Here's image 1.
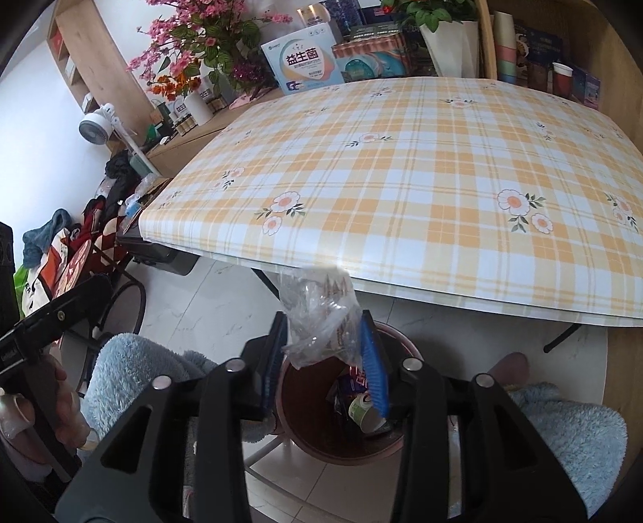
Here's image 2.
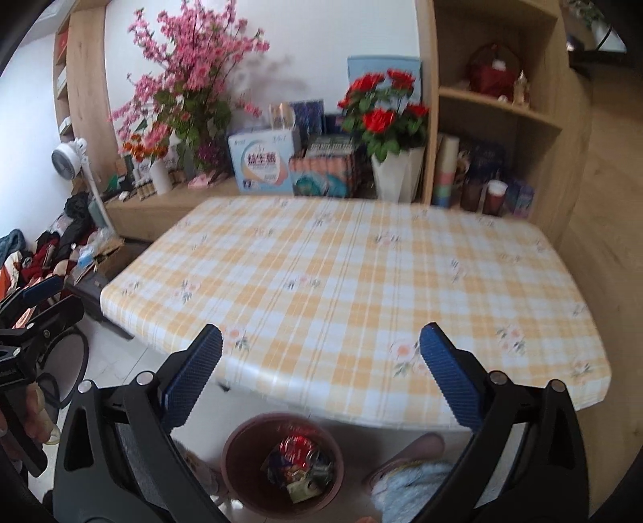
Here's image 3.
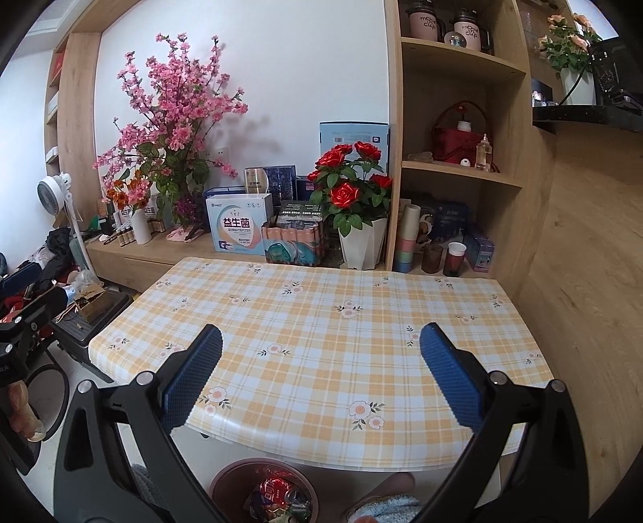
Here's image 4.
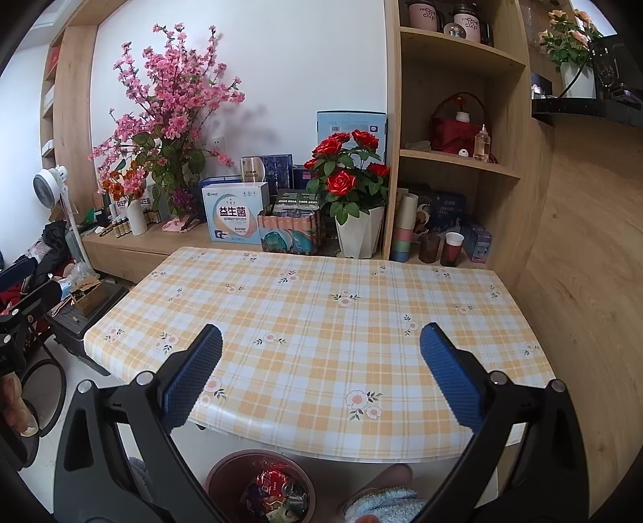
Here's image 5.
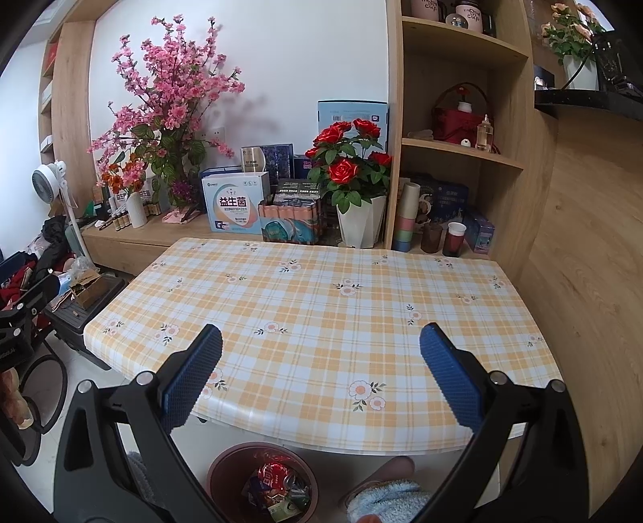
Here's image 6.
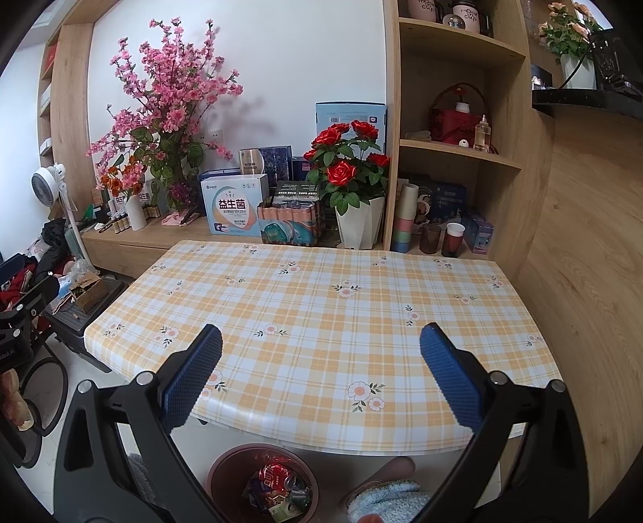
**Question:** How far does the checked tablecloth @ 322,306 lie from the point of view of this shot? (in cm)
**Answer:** 57.1 centimetres

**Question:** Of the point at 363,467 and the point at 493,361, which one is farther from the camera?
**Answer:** The point at 363,467

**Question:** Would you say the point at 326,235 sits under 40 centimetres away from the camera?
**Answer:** Nope

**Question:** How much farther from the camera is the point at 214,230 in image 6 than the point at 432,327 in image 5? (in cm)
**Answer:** 88.8 centimetres

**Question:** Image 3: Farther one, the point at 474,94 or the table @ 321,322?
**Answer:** The point at 474,94

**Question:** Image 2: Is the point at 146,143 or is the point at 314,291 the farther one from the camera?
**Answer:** The point at 146,143

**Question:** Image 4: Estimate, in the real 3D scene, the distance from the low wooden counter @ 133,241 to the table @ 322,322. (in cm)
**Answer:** 116.1 centimetres

